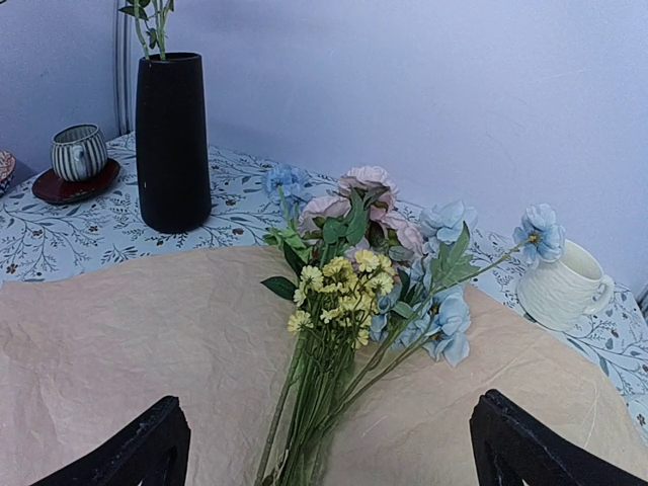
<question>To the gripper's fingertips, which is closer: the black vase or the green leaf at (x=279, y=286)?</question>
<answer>the green leaf</answer>
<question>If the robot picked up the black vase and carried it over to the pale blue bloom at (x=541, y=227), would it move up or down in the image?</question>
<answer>down</answer>
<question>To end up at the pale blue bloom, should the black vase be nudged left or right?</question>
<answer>right</answer>
